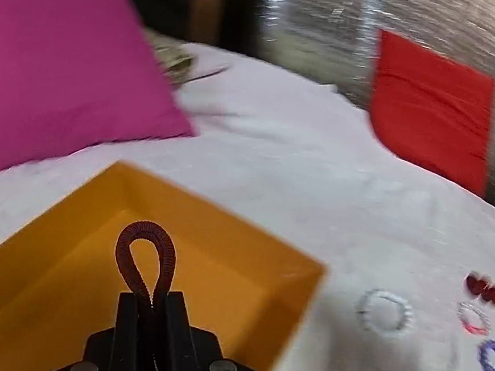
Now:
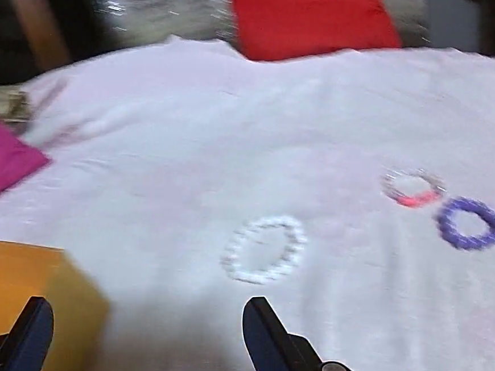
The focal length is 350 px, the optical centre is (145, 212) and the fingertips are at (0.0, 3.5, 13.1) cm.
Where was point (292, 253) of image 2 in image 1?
[403, 327]
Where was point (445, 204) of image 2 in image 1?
[486, 341]
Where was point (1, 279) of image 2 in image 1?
[193, 243]
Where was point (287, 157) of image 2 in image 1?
[406, 252]
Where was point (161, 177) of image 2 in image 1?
[316, 214]
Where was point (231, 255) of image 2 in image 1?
[365, 310]
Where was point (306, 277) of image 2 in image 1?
[408, 347]
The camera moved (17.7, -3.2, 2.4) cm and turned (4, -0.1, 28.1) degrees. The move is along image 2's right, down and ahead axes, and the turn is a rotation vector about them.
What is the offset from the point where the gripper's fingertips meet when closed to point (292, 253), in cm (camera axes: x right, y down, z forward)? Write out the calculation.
In image 1: (403, 327)
Lens distortion: too large to triangulate
Estimated depth ≈ 23.3 cm
Right of the camera ≈ 10.5 cm
Down from the camera ≈ 2.9 cm
Offset = (right, down, depth) − fingertips = (10.5, 2.9, 23.3) − (0.0, 3.5, 13.1) = (10.5, -0.6, 10.2) cm
Is that point where the fingertips would close? no
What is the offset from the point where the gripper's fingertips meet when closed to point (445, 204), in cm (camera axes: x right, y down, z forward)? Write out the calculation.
In image 1: (486, 341)
Lens distortion: too large to triangulate
Estimated depth ≈ 19.9 cm
Right of the camera ≈ 23.6 cm
Down from the camera ≈ -0.6 cm
Offset = (right, down, depth) − fingertips = (23.6, -0.6, 19.9) − (0.0, 3.5, 13.1) = (23.6, -4.1, 6.8) cm
Is that point where the fingertips would close? no
